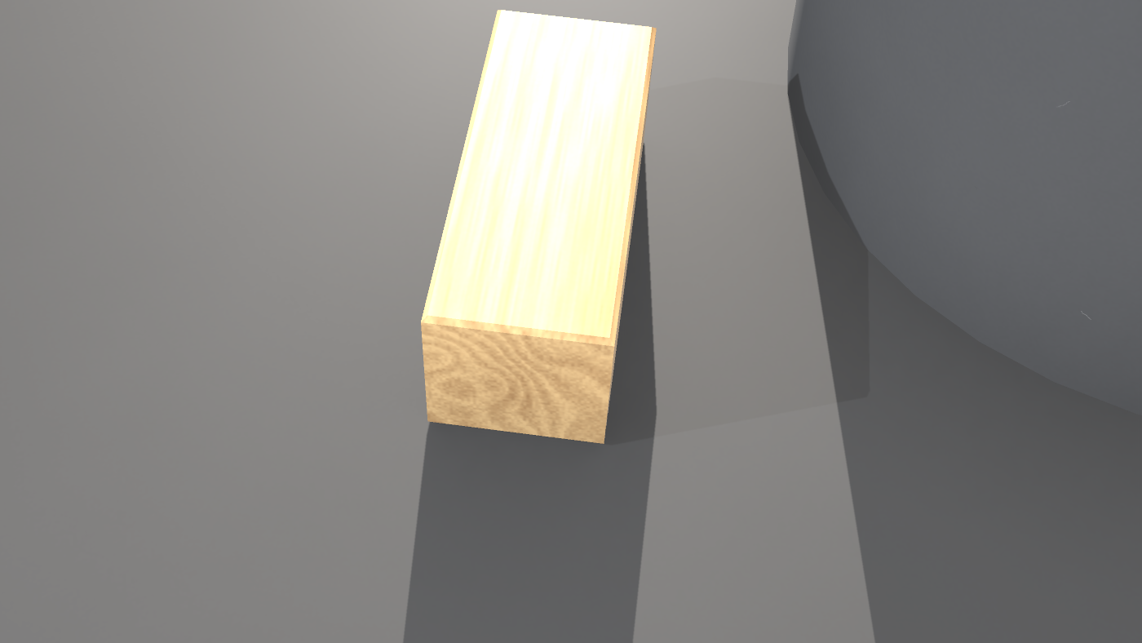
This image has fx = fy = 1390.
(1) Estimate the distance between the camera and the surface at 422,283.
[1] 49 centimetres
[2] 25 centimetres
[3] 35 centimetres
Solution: [2] 25 centimetres
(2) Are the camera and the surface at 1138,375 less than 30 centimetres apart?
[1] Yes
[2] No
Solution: [1] Yes
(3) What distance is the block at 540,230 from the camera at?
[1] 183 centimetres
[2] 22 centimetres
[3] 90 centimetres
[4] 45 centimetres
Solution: [2] 22 centimetres
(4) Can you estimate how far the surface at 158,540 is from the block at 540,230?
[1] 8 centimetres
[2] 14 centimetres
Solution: [1] 8 centimetres
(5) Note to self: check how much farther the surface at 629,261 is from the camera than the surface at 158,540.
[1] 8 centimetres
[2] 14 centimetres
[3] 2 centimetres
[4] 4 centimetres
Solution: [4] 4 centimetres
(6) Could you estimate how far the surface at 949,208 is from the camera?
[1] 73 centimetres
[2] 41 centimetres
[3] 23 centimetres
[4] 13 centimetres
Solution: [3] 23 centimetres
